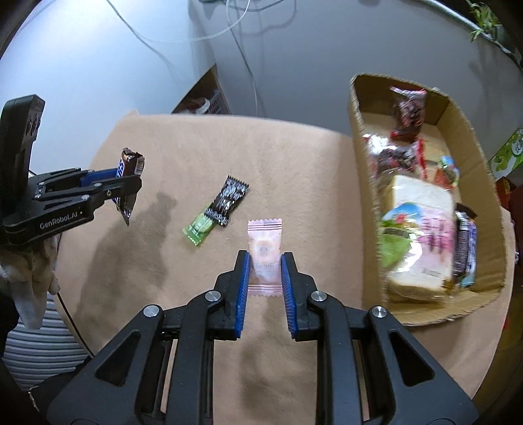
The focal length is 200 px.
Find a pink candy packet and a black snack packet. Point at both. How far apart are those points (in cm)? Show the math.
Pink candy packet: at (263, 257), depth ≈ 12.2 cm
Black snack packet: at (229, 201), depth ≈ 20.7 cm
Offset across the image ≈ 5.1 cm
Depth offset = 20.7 - 12.2 = 8.5 cm
Total distance = √(offset across the image² + depth offset²) = √(5.1² + 8.5²) = 9.9 cm
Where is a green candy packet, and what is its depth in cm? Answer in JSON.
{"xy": [197, 229], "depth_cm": 20.4}
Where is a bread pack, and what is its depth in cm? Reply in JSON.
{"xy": [421, 235], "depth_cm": 12.6}
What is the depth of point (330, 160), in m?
0.21
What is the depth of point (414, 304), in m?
0.12
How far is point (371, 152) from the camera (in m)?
0.20
